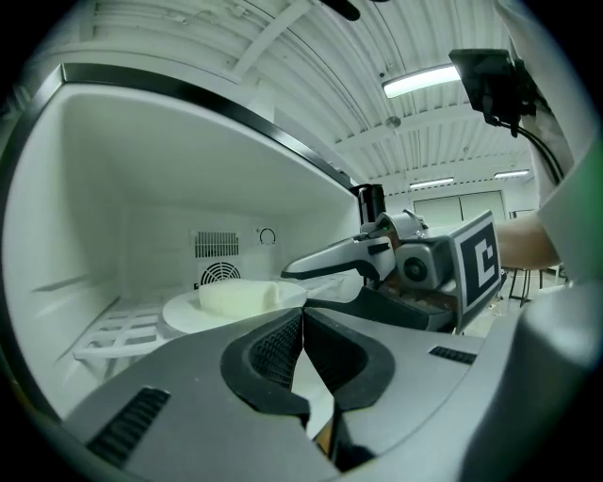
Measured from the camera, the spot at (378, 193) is 29.5 cm away.
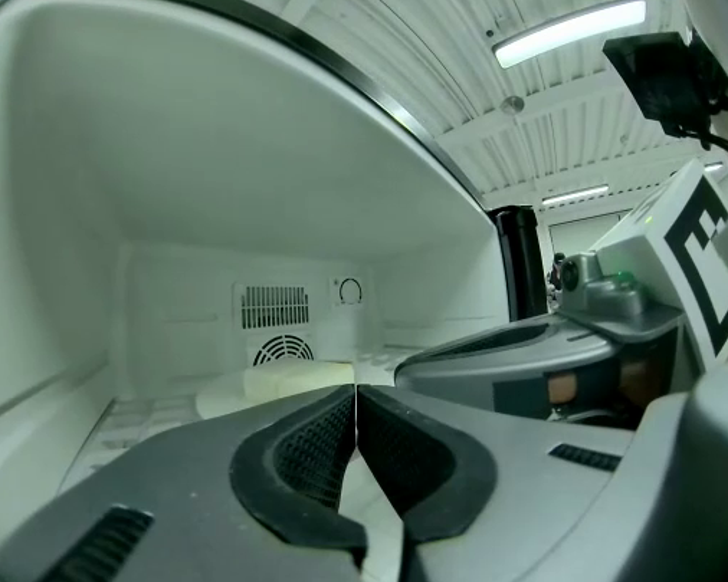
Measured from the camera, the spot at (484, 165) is 330.5 cm away.
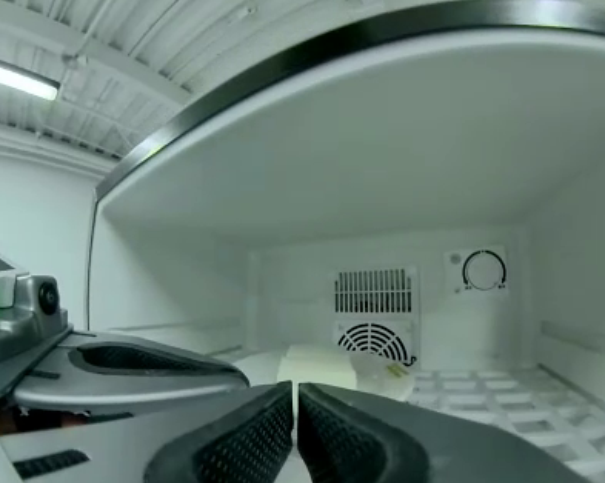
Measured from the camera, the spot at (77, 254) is 257.7 cm away.
